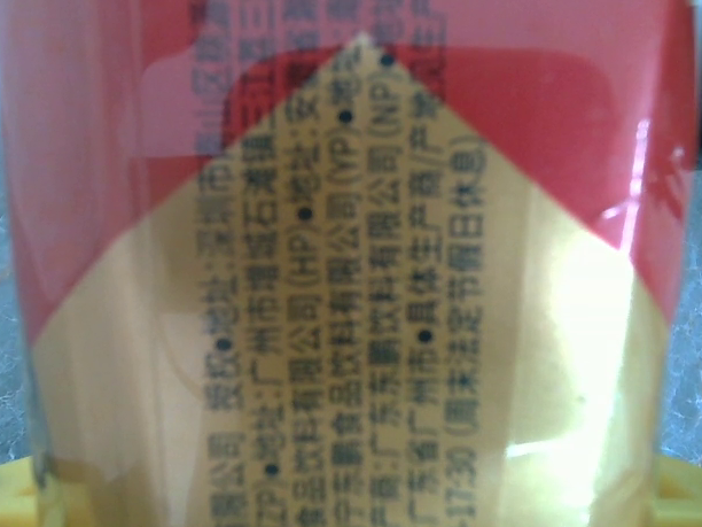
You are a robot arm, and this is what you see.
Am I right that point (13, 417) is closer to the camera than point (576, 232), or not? no
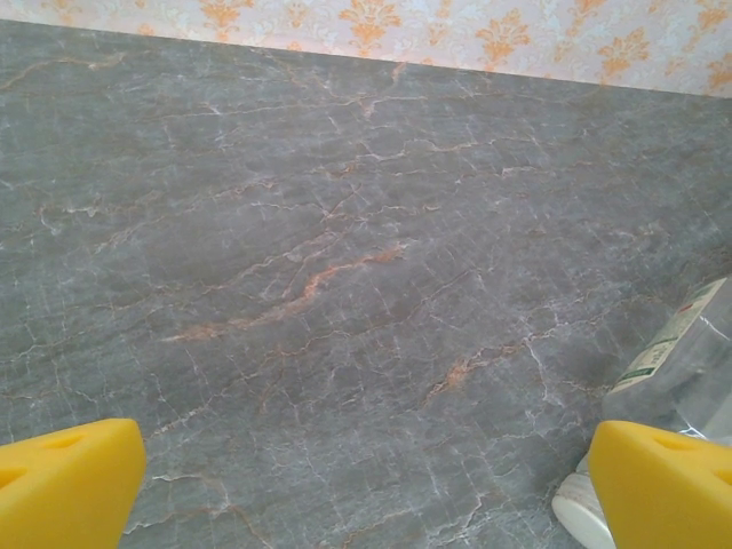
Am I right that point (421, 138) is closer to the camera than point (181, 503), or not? no
